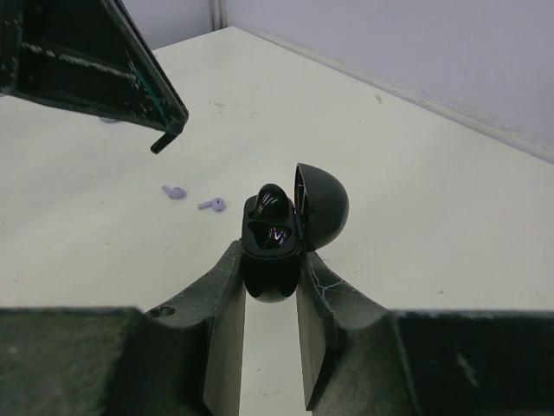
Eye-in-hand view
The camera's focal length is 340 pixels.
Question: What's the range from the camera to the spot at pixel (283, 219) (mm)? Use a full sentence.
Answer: The spot at pixel (283, 219) is at a depth of 129 mm.

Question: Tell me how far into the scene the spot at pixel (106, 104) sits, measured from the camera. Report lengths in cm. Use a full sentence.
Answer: The camera sees the spot at pixel (106, 104) at a depth of 17.2 cm.

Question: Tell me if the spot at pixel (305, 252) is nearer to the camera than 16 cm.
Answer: Yep.

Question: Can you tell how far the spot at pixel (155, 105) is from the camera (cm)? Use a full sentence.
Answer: The range from the camera to the spot at pixel (155, 105) is 18.1 cm.

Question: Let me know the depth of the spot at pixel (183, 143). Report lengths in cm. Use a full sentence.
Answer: The camera is separated from the spot at pixel (183, 143) by 50.5 cm.

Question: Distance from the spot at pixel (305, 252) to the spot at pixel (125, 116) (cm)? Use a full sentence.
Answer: The segment joining the spot at pixel (125, 116) and the spot at pixel (305, 252) has a length of 12.5 cm.

